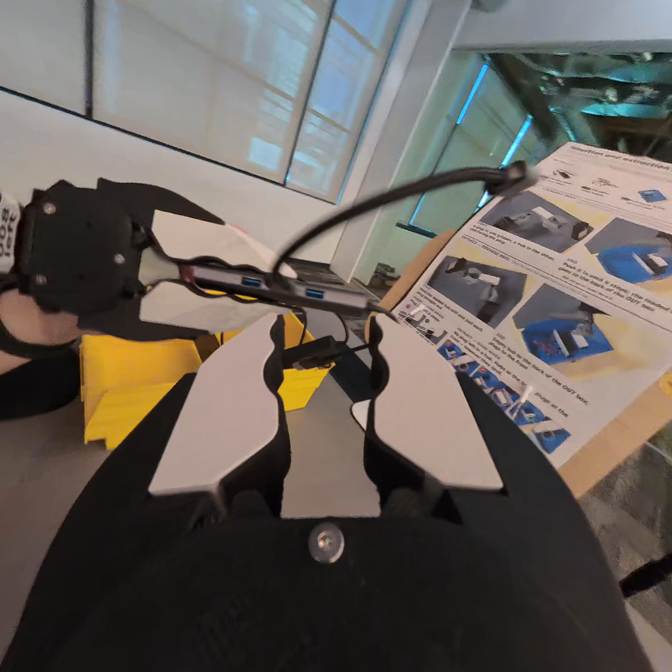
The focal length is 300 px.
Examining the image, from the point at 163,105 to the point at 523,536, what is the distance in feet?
9.946

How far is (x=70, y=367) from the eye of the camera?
0.376 meters

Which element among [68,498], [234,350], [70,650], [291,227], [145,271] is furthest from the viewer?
[291,227]

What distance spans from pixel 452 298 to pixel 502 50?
3354 mm

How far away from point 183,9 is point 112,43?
52.4 centimetres

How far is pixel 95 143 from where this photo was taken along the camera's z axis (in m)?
2.031

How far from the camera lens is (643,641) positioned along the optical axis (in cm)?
38.5

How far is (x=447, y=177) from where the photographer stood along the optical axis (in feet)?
0.303

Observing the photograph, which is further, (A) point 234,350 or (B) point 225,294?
(B) point 225,294

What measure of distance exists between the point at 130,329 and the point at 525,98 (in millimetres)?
5769

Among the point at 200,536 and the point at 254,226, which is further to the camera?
the point at 254,226

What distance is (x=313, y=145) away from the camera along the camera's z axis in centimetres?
296.3

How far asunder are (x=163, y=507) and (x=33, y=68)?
2.940 m

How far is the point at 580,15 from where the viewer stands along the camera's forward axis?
2.084m

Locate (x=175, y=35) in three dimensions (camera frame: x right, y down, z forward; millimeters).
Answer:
(-1096, -2045, 2007)

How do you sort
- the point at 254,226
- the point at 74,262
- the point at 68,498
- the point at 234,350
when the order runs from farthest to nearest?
1. the point at 254,226
2. the point at 68,498
3. the point at 74,262
4. the point at 234,350

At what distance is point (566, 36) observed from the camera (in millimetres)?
2143

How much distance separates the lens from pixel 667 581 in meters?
1.496

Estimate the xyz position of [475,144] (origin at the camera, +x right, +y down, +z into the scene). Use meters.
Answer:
(1.967, -2.701, 4.256)

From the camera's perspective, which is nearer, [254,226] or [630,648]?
[630,648]

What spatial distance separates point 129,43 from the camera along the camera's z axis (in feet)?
6.273

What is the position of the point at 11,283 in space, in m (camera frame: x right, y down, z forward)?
(-0.229, -0.037, 0.208)

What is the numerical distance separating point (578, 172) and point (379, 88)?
334.0cm
